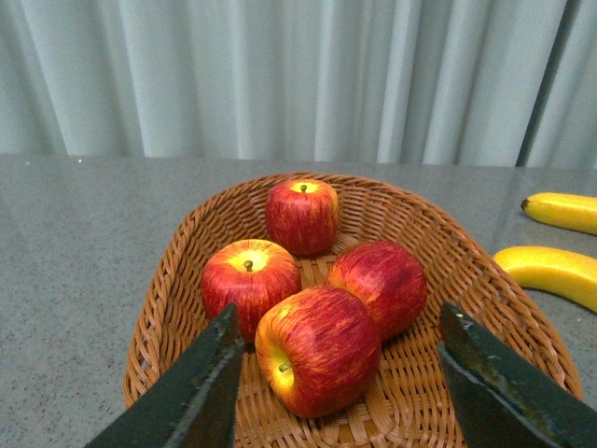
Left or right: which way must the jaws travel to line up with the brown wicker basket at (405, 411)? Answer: right
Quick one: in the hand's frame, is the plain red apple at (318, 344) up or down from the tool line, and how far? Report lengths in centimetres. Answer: 8 down
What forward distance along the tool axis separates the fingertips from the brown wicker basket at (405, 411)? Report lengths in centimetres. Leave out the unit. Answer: 6
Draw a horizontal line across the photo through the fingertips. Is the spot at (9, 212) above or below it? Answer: above
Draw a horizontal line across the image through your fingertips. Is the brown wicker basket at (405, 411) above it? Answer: no
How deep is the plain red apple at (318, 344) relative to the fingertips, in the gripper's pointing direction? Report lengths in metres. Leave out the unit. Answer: 0.06
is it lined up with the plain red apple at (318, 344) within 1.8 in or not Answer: no
